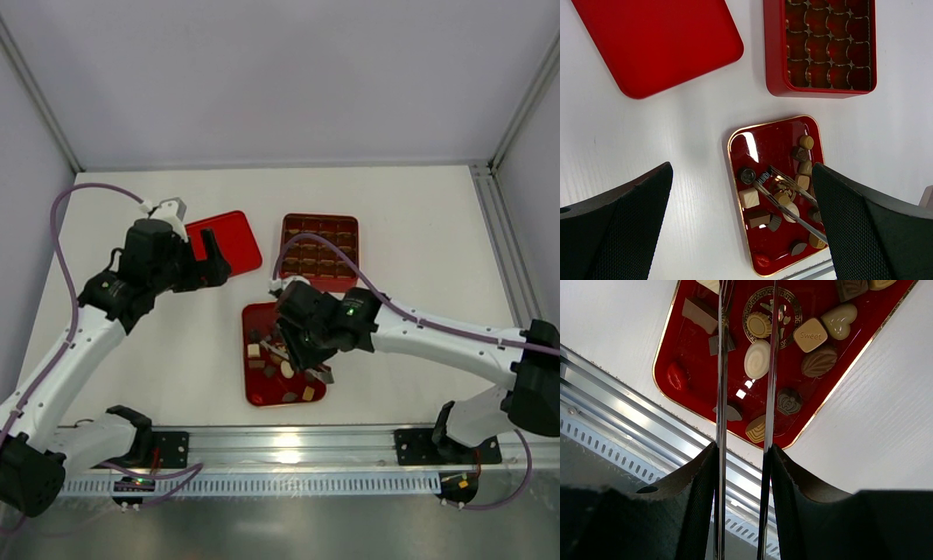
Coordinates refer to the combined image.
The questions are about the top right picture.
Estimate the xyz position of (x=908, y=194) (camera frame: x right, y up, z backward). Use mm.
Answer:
(367, -121, -515)

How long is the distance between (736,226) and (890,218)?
1.028ft

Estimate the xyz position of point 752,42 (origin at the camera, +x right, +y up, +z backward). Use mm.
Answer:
(8, 156, -362)

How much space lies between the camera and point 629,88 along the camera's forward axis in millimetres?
295

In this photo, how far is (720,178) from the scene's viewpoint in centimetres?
34.7

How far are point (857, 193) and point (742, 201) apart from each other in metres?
0.27

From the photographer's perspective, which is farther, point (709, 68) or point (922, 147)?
point (922, 147)

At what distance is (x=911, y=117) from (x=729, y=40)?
1.459 ft

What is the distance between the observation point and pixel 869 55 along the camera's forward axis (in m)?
0.39

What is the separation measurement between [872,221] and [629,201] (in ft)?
0.31

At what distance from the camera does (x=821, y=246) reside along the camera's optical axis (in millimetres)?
388

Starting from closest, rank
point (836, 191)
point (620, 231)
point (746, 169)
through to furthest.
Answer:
1. point (620, 231)
2. point (836, 191)
3. point (746, 169)

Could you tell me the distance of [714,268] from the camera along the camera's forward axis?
0.35 meters

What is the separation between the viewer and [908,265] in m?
0.07

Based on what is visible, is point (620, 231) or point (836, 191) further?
point (836, 191)

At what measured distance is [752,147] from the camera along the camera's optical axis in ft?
1.19

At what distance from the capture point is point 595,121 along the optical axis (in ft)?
0.93

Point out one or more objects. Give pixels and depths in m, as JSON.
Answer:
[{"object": "chocolates", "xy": [749, 197], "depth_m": 0.347}, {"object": "tray", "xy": [764, 146], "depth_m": 0.371}]
